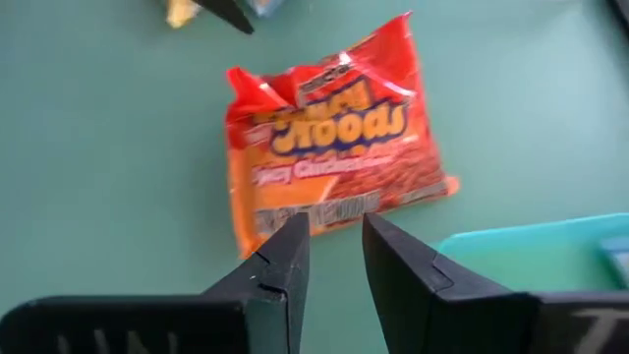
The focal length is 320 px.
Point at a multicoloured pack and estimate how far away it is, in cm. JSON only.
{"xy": [332, 152], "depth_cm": 17.6}
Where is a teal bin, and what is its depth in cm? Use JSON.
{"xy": [543, 257], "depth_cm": 22.1}
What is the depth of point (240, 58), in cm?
25.0
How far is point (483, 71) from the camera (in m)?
0.27
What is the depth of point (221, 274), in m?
0.19
